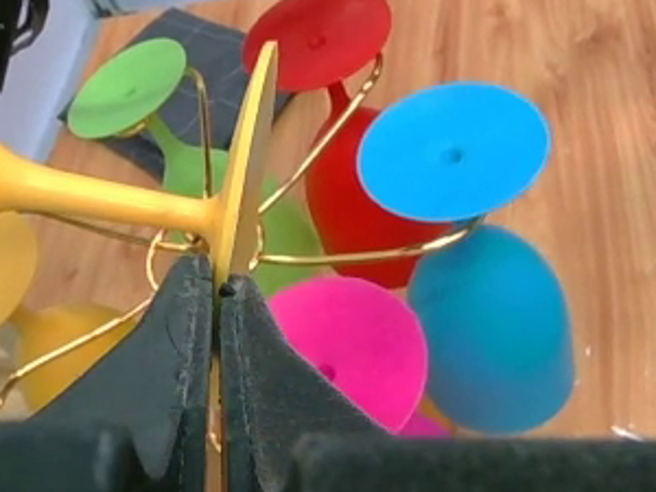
Looking at pixel (x=514, y=77) and pixel (x=619, y=464), the one further back is pixel (x=514, y=77).
Of pixel (x=357, y=414) and pixel (x=364, y=178), the one nearer the lens is pixel (x=357, y=414).
Seen from the camera, pixel (x=458, y=77) lies at a depth of 84 cm.
Pixel (x=357, y=414) and pixel (x=514, y=77) are 77 cm apart.
Pixel (x=552, y=320) has a depth from the camera of 41 cm.
Seen from the camera, pixel (x=392, y=44) lies at a depth of 89 cm.
